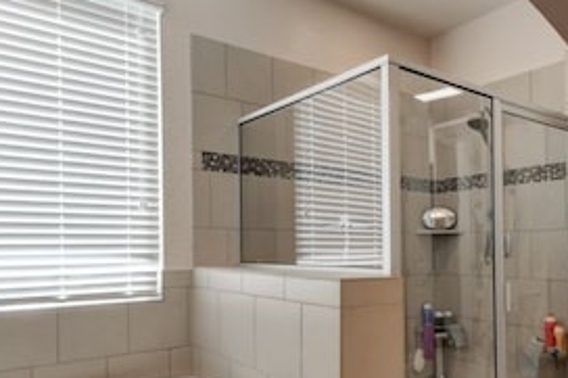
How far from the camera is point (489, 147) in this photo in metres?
2.23

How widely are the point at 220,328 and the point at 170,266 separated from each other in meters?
0.39

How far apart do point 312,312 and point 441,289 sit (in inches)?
33.5

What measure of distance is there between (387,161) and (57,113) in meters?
1.31

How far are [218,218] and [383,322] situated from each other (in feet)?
3.44

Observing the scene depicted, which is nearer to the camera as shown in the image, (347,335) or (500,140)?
(347,335)

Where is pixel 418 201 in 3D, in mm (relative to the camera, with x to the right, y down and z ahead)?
(540, 66, 1980)

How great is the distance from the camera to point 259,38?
255 centimetres

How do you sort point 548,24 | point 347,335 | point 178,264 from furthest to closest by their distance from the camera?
point 548,24 → point 178,264 → point 347,335

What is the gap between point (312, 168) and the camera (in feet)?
7.19

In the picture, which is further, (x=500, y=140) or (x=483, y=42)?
(x=483, y=42)

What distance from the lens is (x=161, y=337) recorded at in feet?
6.85

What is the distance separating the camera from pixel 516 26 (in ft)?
9.55

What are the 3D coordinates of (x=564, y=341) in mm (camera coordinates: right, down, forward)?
(1410, 782, 2394)

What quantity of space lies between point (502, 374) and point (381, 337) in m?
0.96

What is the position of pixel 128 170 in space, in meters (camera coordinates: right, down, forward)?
(-0.68, -0.07, 2.11)

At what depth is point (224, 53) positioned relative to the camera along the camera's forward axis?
243 cm

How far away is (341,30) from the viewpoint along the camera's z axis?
9.49ft

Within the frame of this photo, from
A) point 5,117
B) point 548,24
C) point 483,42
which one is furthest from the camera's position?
point 483,42

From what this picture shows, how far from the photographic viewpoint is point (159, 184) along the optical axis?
2.17 metres

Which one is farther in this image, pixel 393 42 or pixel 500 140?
pixel 393 42

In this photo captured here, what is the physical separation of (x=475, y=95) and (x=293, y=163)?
32.9 inches

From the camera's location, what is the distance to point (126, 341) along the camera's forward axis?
200 centimetres
